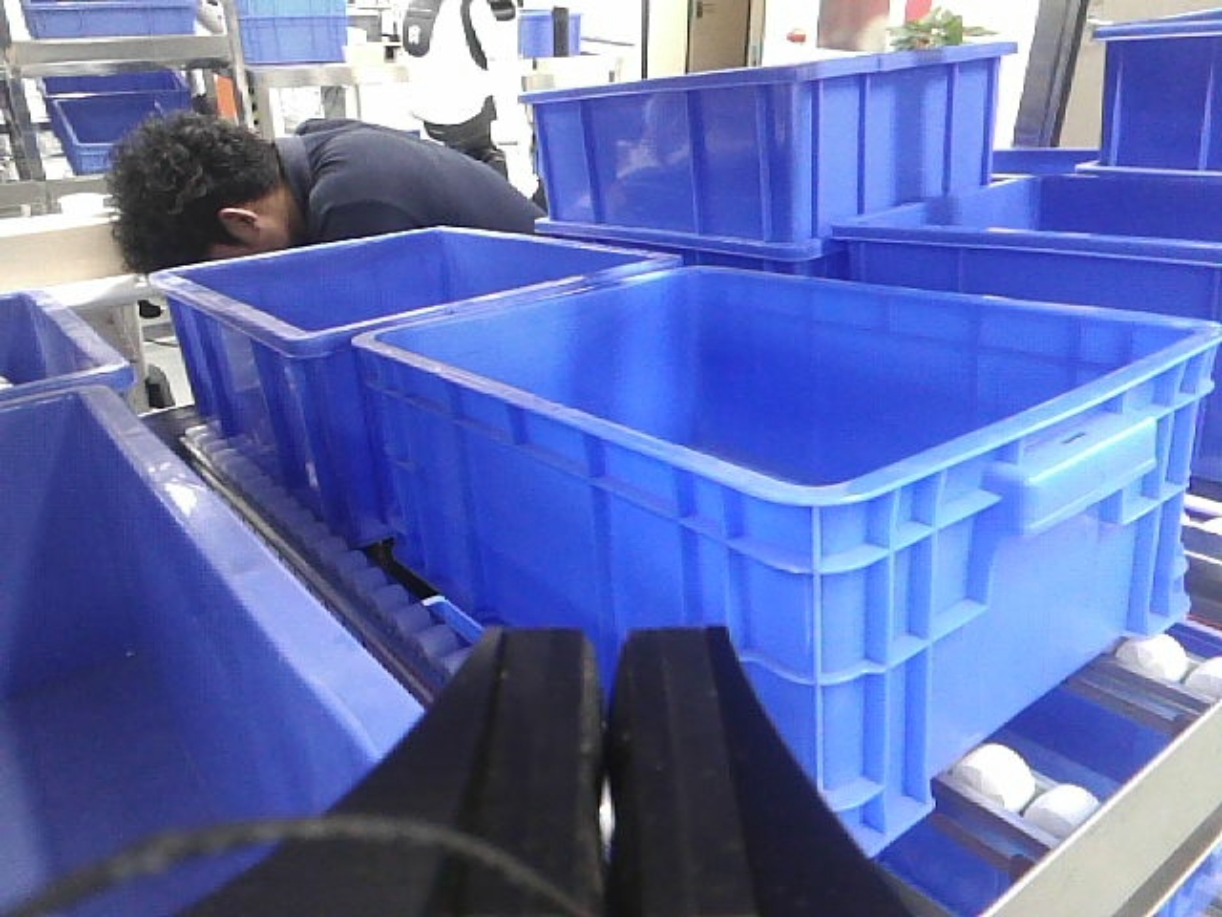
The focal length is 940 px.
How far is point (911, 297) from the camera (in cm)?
61.9
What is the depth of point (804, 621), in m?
0.344
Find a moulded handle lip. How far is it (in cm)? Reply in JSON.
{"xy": [1070, 469], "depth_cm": 38.7}
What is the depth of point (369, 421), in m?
0.654
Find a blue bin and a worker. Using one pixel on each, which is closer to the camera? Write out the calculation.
Blue bin: pixel (802, 497), depth ≈ 32.4 cm
Worker: pixel (289, 182), depth ≈ 149.6 cm
Depths: 32.4 < 149.6
Closer: blue bin
